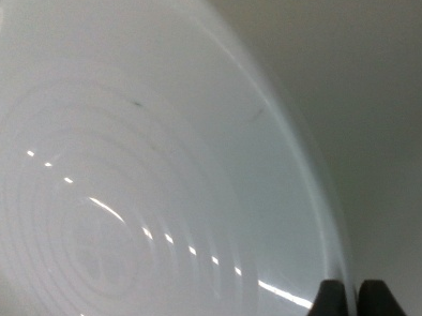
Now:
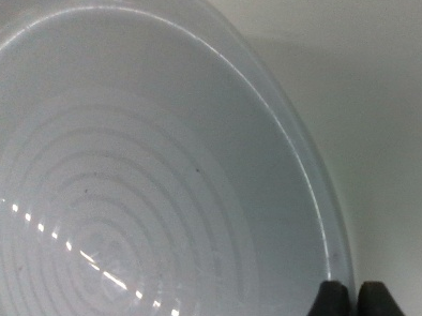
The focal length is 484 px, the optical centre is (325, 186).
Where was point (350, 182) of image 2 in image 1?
[324, 77]
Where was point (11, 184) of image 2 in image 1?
out of view
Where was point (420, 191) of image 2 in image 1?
out of view
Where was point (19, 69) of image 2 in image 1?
out of view
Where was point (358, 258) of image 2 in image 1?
[350, 189]
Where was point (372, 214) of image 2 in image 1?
[363, 121]
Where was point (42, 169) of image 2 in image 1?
out of view
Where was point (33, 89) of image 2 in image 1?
out of view
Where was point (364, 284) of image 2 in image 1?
on the gripper
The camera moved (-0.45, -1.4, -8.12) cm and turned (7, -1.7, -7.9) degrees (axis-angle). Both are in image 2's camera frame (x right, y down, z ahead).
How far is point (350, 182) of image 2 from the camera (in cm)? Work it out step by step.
Match in image 1: (324, 77)
Lens distortion: small
With the camera's turn undone = (324, 77) rotated by (-7, 1.7, 7.9) degrees = (349, 139)
Parallax in y = 139 - 182 = -43 px
Pixels from centre = 139 - 186 = -47 px
Depth = (focal length * move down - pixels from centre * move ahead) / parallax = (484 * (-1.4) - (-47) * (-8.12)) / (-43) = (-677.6 - 381.64) / (-43) = -1059.24 / (-43) = 24.6 cm
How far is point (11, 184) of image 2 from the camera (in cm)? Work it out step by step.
Match in image 1: out of view, so can't triangulate
Estimated depth: about 15.4 cm
